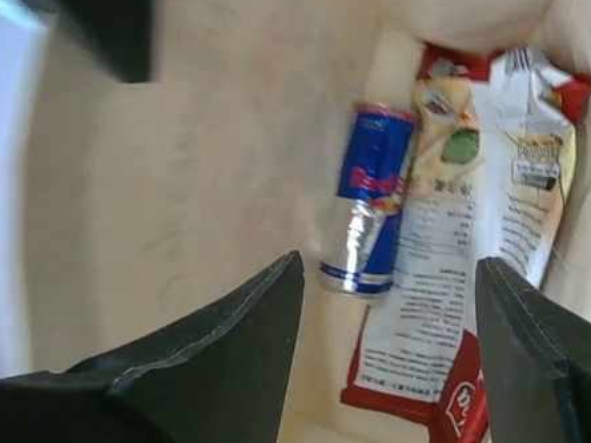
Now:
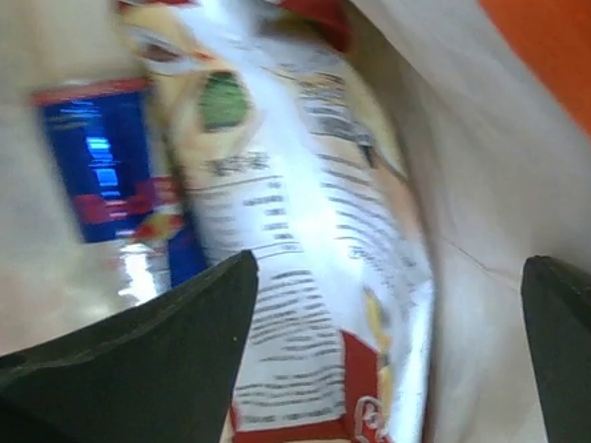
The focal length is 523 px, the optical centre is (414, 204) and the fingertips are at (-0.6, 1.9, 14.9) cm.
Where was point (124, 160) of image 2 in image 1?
[390, 157]
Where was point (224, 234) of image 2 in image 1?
[421, 229]
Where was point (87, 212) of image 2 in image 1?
[352, 177]
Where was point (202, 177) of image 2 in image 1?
[426, 188]
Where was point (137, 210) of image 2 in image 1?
[381, 189]
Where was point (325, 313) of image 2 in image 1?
[460, 312]
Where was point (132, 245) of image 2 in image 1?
[365, 209]
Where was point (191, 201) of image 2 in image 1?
[408, 201]
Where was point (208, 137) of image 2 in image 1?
[441, 165]
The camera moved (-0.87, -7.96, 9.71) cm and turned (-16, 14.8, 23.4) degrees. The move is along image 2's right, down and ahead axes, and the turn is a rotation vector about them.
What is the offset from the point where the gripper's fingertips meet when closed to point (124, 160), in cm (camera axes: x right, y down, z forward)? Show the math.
In image 1: (390, 157)
Lens distortion: small
With the camera's turn undone = (390, 157) rotated by (16, -14.8, -23.4) degrees = (195, 44)
Shift in y = 44 − 160 = -116 px
Pixels from centre = 44 − 204 = -160 px
Depth = (focal length × move down − pixels from centre × move ahead) ÷ shift = (523 × (-7.96) − (-160) × 9.71) ÷ (-116) = (-4163.08 − (-1553.6)) ÷ (-116) = -2609.48 ÷ (-116) = 22.5 cm
Right of the camera = (x − centre x) × depth ÷ focal length = (124 − 414) × 22.5 ÷ 523 = -12.5 cm
Down from the camera = (y − centre y) × depth ÷ focal length = (160 − 204) × 22.5 ÷ 523 = -1.9 cm
Offset = (right, down, depth) − fingertips = (-12.5, -1.9, 22.5) − (-0.6, 1.9, 14.9) = (-11.9, -3.8, 7.6) cm
Between the fingers? no
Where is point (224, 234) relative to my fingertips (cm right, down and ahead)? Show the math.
In image 1: (421, 229)
Lens distortion: small
With the camera's turn undone = (421, 229) rotated by (16, -14.8, -23.4) degrees = (264, 106)
Shift in y = 106 − 234 = -128 px
Pixels from centre = 106 − 204 = -98 px
Depth = (focal length × move down − pixels from centre × move ahead) ÷ shift = (523 × (-7.96) − (-98) × 9.71) ÷ (-128) = (-4163.08 − (-951.58)) ÷ (-128) = -3211.5 ÷ (-128) = 25.1 cm
Right of the camera = (x − centre x) × depth ÷ focal length = (224 − 414) × 25.1 ÷ 523 = -9.1 cm
Down from the camera = (y − centre y) × depth ÷ focal length = (234 − 204) × 25.1 ÷ 523 = 1.4 cm
Offset = (right, down, depth) − fingertips = (-9.1, 1.4, 25.1) − (-0.6, 1.9, 14.9) = (-8.5, -0.5, 10.2) cm
Between the fingers? no
